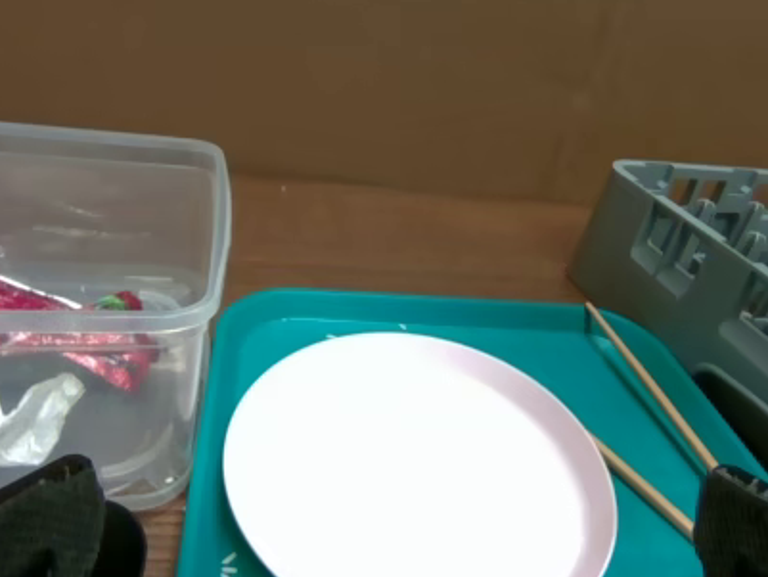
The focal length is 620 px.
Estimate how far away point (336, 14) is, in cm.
53.6
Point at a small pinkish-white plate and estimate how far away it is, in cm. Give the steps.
Location: (420, 487)
Edge pixels: (225, 473), (608, 473)
Apparent size = 608 - 225 = 383 px
Actual size ~ 18.3 cm
Distance from the camera = focal length * actual size / apparent size = 620 * 18.3 / 383 = 29.6 cm
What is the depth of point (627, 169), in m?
0.498
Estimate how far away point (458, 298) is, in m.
0.433
